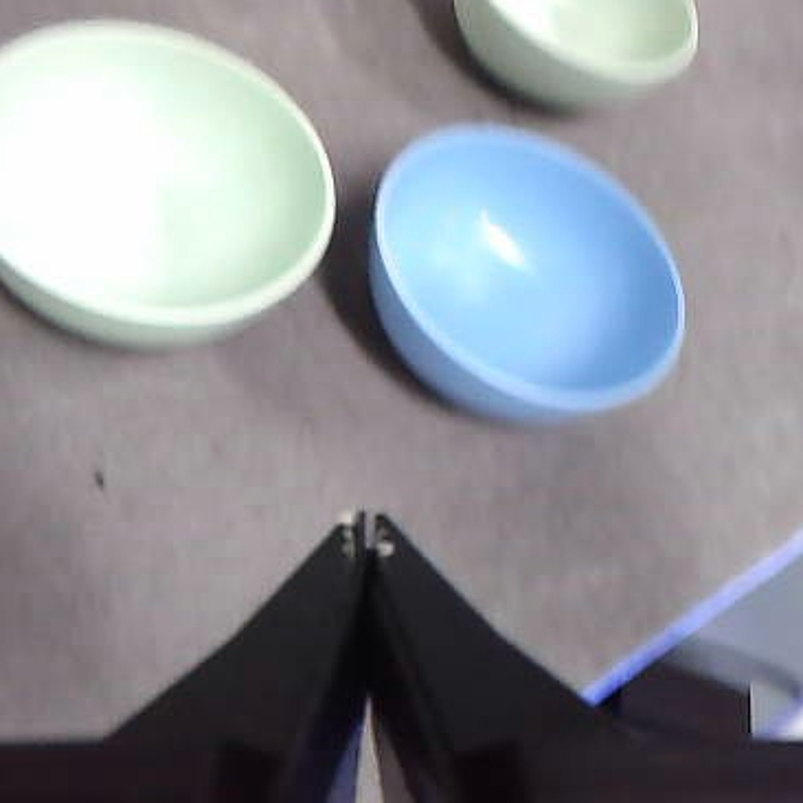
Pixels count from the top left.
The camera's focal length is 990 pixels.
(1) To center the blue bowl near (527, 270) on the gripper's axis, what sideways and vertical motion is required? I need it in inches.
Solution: right: 3.0 in and down: 2.2 in
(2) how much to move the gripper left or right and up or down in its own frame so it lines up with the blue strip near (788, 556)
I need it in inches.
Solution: right: 7.6 in and down: 7.0 in
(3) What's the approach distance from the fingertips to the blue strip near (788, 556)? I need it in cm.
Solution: about 27.9 cm
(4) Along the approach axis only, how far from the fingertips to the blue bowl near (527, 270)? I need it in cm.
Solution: about 33.3 cm
